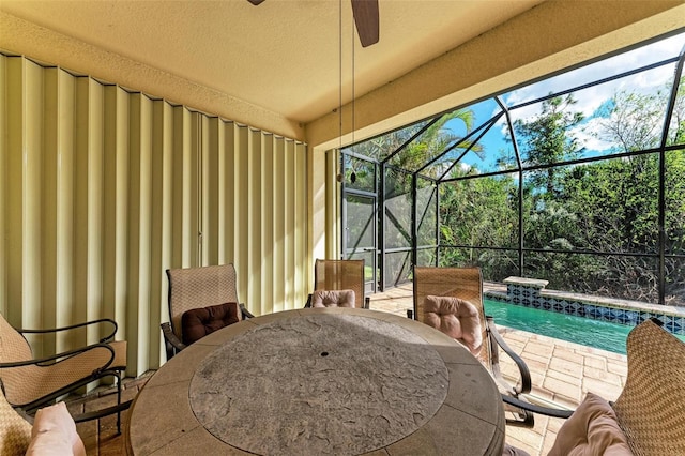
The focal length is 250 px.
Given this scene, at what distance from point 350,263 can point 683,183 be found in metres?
4.77

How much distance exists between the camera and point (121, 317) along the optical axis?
230 cm

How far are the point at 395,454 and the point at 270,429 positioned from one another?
365mm

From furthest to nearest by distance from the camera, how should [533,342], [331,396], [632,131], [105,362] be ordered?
[632,131] > [533,342] > [105,362] > [331,396]

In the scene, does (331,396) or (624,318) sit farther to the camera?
(624,318)

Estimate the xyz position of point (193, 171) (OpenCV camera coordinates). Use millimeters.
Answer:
(-1607, -605, 2730)

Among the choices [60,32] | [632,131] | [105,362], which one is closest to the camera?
[105,362]

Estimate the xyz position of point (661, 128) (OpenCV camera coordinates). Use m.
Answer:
(4.43, -1.37, 3.52)

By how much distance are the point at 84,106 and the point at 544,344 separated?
206 inches

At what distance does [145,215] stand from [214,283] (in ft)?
3.06

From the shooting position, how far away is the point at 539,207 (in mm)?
4973

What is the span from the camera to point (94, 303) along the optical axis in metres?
2.16

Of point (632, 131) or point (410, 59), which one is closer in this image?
point (410, 59)

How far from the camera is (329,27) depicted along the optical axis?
207 centimetres

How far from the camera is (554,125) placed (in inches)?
191

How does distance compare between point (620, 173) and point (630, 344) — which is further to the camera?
point (620, 173)

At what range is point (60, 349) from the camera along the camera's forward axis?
6.66 feet

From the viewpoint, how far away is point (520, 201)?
4758 mm

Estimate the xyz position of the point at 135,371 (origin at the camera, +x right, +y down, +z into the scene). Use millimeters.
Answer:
(-1922, 1336, 2354)

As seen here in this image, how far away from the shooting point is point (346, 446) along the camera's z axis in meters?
0.69

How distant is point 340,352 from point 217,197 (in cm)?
240

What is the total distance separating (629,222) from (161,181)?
21.8ft

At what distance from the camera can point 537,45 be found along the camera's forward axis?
6.19 feet
